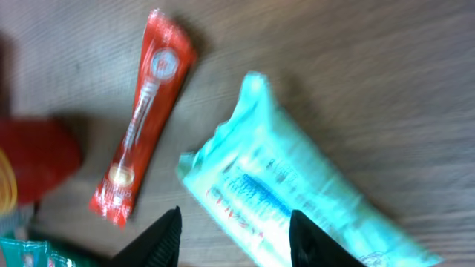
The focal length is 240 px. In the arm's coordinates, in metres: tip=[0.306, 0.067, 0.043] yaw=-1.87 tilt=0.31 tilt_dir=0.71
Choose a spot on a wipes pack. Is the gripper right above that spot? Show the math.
Wipes pack: at (260, 174)
Going straight down, the gripper lands at: (247, 192)
Offset right in the image ≈ 0.005 m
Offset up in the image ≈ 0.010 m
Image right, in the arm's axes = (cos(yaw), sin(yaw)) = (cos(-1.87), sin(-1.87)) = (-0.295, -0.956)
Image up, in the arm's axes = (-sin(yaw), cos(yaw)) = (0.956, -0.295)
Move = offset right × image right + offset up × image up = 0.005 × (-0.295, -0.956) + 0.010 × (0.956, -0.295) = (0.008, -0.008) m
Goal = tip + move = (0.306, 0.067) + (0.008, -0.008) = (0.314, 0.059) m
Length of the move = √(0.008² + (-0.008)²) = 0.011 m
Lined up (within 0.02 m)? 0.011 < 0.02, so yes
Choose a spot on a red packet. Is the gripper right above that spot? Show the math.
Red packet: at (168, 55)
Going straight down, the gripper lands at: (247, 192)
Offset right in the image ≈ -0.050 m
Offset up in the image ≈ 0.065 m
Image right, in the arm's axes = (cos(yaw), sin(yaw)) = (cos(-1.87), sin(-1.87)) = (-0.295, -0.956)
Image up, in the arm's axes = (-sin(yaw), cos(yaw)) = (0.956, -0.295)
Move = offset right × image right + offset up × image up = -0.050 × (-0.295, -0.956) + 0.065 × (0.956, -0.295) = (0.077, 0.029) m
Goal = tip + move = (0.306, 0.067) + (0.077, 0.029) = (0.383, 0.096) m
Length of the move = √(0.077² + 0.029²) = 0.082 m
Lined up (within 0.02 m)? 0.082 ≥ 0.02, so no
